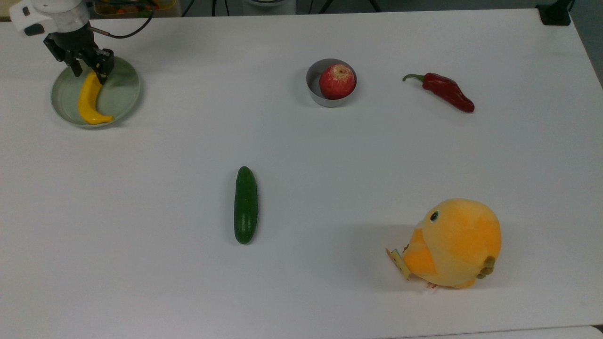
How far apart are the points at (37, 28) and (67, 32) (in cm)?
5.3
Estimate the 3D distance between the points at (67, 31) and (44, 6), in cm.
7.1
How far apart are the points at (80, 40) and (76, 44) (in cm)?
1.2
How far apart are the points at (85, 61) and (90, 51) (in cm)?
3.6
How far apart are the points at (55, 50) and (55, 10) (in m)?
0.174
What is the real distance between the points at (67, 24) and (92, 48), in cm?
9.0
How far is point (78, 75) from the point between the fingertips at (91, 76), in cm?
2.7
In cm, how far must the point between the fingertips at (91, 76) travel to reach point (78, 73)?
2.7
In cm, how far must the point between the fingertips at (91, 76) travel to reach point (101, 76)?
4.0
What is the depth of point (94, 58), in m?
0.903
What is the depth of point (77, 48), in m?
0.829
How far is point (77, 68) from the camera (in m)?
0.941
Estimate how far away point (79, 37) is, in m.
0.812
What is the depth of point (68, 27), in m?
0.774
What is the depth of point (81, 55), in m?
0.864
